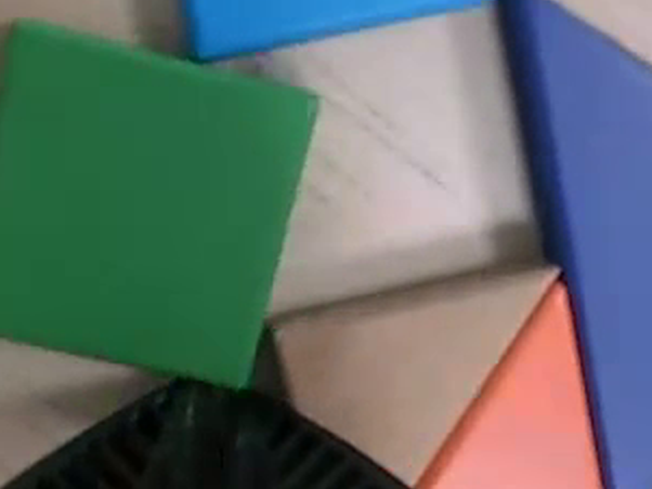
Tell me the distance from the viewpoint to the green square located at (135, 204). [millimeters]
Roughly 115 mm from the viewpoint.
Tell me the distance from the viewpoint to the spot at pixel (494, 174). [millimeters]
Roughly 125 mm from the viewpoint.
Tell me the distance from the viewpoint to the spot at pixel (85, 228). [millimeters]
Roughly 114 mm from the viewpoint.
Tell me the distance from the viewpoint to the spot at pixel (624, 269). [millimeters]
Roughly 122 mm from the viewpoint.
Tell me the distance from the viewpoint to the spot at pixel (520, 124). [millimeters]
Roughly 124 mm from the viewpoint.
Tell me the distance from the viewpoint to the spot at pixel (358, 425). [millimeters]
Roughly 121 mm from the viewpoint.
